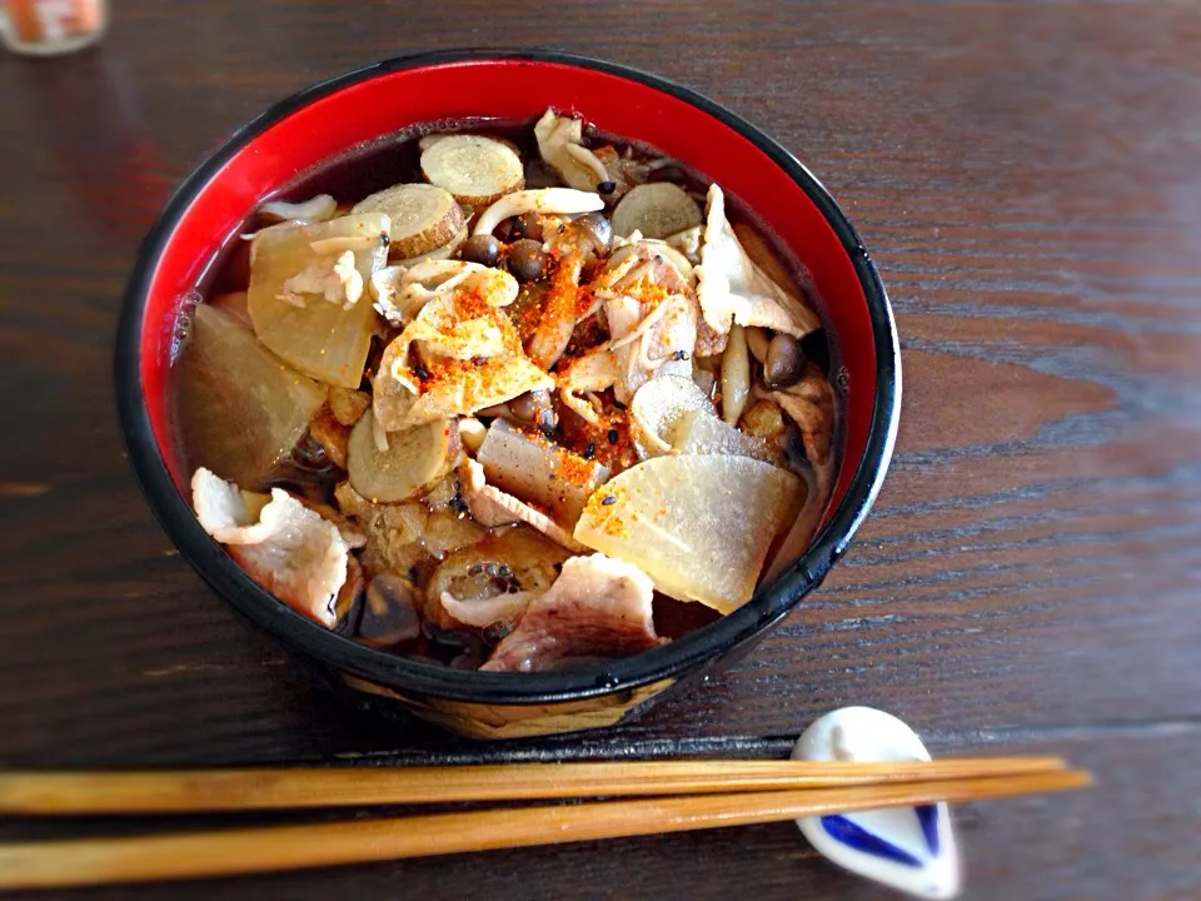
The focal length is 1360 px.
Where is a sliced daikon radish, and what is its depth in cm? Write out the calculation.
Pixel: (693, 522)
Opposite edges: (576, 527), (793, 514)
Size in pixels = √((793 - 576)² + (527 - 514)²) = 217 px
Actual size ≈ 3.8 cm
Distance = focal length × actual size / size in pixels = 1360 × 3.8 / 217 = 23.8 cm
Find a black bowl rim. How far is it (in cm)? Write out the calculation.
Pixel: (478, 681)
Opposite edges: (121, 424), (885, 462)
Size in pixels = √((885 - 121)² + (462 - 424)²) = 765 px
Actual size ≈ 12.1 cm
Distance = focal length × actual size / size in pixels = 1360 × 12.1 / 765 = 21.5 cm
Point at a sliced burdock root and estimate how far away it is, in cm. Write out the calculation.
Pixel: (417, 218)
Opposite edges: (354, 205), (464, 227)
Size in pixels = √((464 - 354)² + (227 - 205)²) = 112 px
Actual size ≈ 2.2 cm
Distance = focal length × actual size / size in pixels = 1360 × 2.2 / 112 = 26.7 cm
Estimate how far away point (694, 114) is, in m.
0.270
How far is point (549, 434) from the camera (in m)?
0.249
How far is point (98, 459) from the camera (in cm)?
28.3
